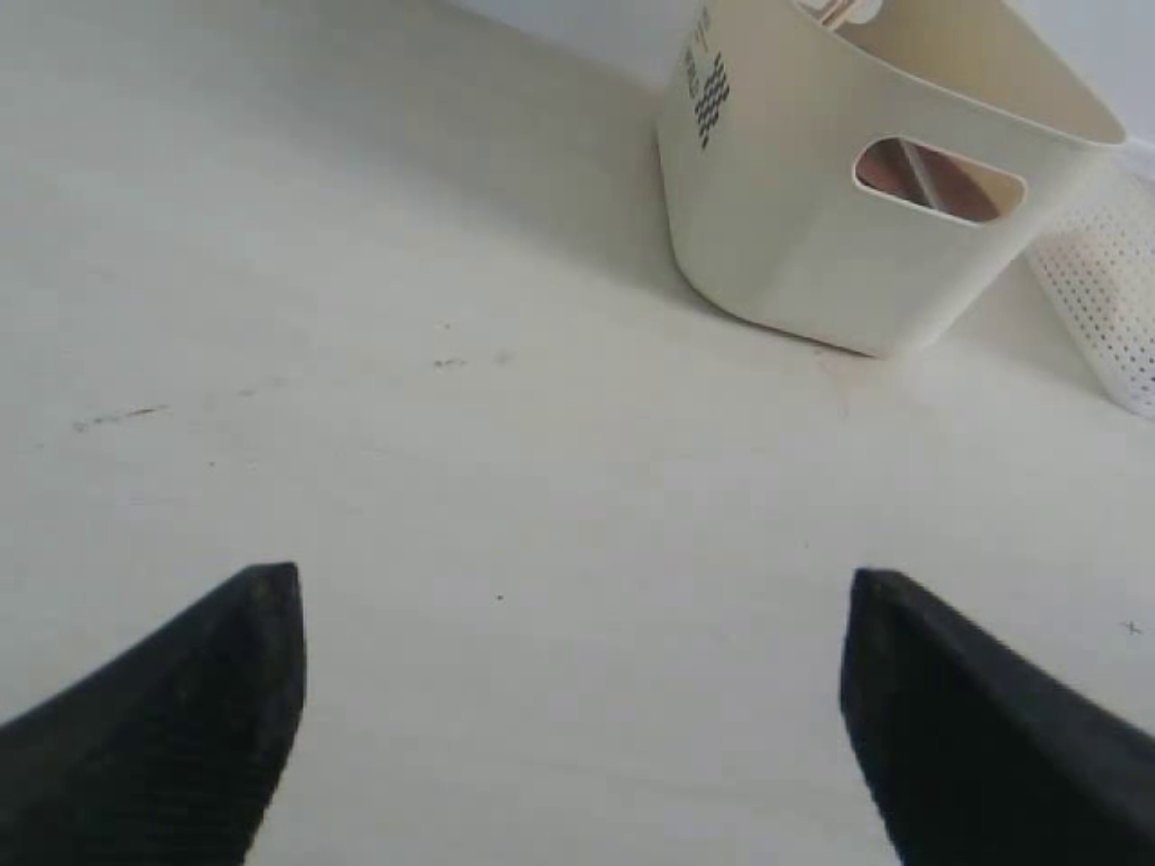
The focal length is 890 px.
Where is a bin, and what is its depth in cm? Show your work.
Location: (794, 253)
Edge pixels: (663, 179), (1094, 179)
Size in pixels = 1094 − 663 = 431 px
Physical size ≈ 21.2 cm
Distance = focal length × physical size ÷ size in pixels = 890 × 21.2 ÷ 431 = 43.8 cm
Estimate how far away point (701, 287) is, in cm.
45.4
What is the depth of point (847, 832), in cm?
27.6
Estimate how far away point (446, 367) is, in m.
0.361
